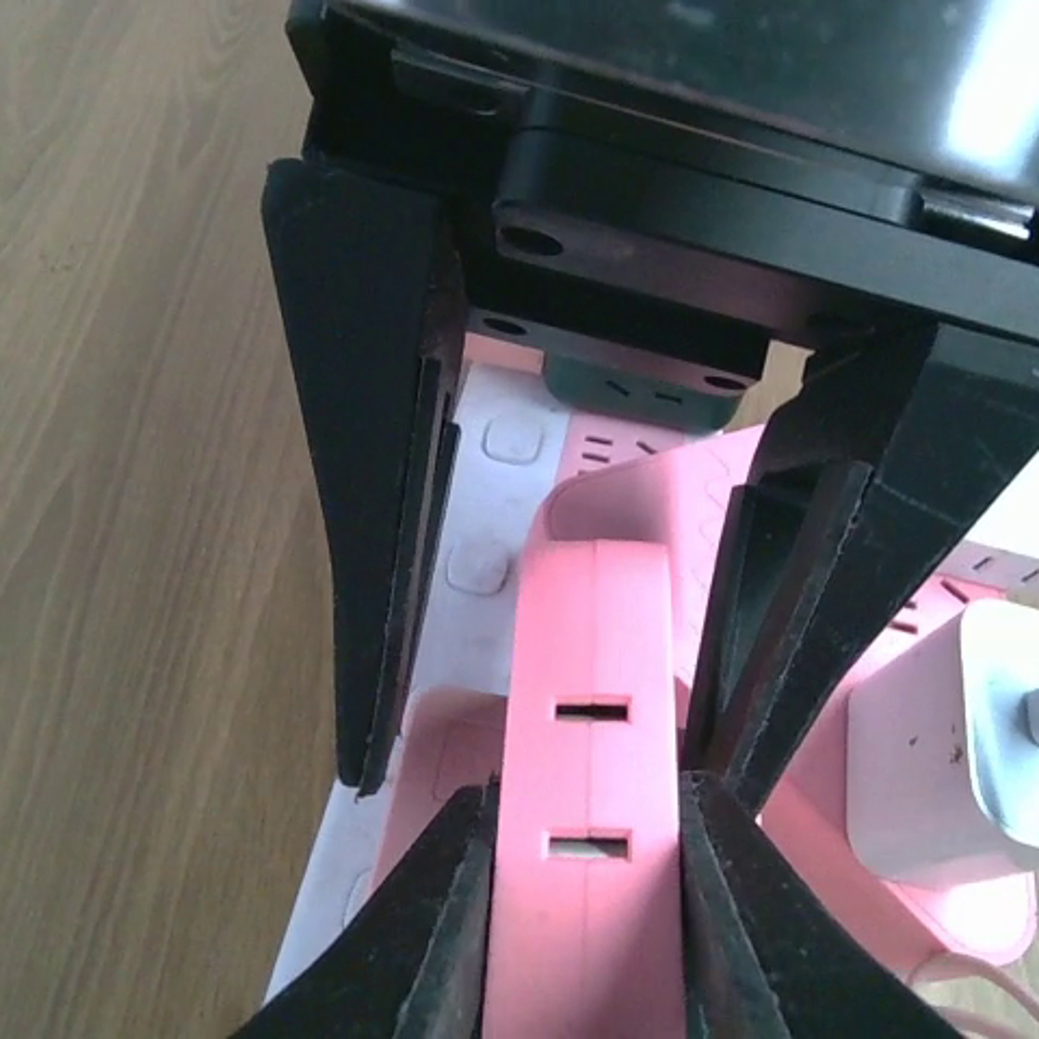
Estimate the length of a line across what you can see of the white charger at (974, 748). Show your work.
True size ≈ 4.5 cm
Edge pixels: (953, 620), (996, 878)
Apparent size = √((996 - 953)² + (878 - 620)²) = 262 px
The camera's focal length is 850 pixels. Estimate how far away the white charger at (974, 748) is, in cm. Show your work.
Distance from the camera = focal length · true size / apparent size = 850 · 4.5 / 262 = 14.6 cm
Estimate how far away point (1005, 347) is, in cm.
9.8
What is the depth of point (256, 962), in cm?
19.5
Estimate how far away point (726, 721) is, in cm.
12.2
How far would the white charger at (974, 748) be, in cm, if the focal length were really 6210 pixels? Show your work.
Distance from the camera = focal length · true size / apparent size = 6210 · 4.5 / 262 = 106.7 cm
